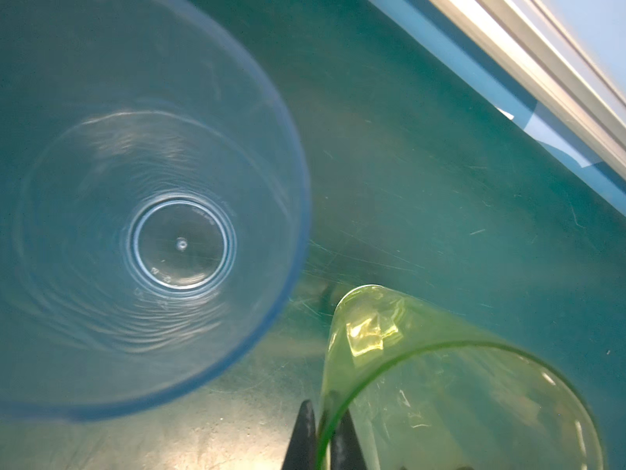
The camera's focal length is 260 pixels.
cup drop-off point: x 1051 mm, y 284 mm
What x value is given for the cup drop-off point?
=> 1051 mm
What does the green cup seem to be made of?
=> Clear plastic
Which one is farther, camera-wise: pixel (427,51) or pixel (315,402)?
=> pixel (427,51)
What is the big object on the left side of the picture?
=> It is a see-through blue cup, viewed from above.
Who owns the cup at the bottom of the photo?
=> Can't tell from the photo
